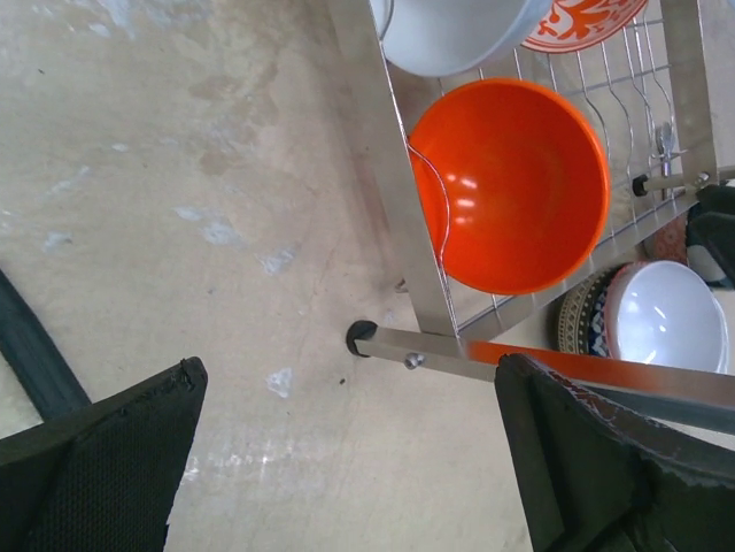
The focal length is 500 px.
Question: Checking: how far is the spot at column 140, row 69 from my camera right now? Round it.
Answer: approx. 24 centimetres

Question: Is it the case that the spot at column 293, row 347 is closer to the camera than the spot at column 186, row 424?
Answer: no

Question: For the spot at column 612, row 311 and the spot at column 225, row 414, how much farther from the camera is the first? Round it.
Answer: approx. 8 centimetres

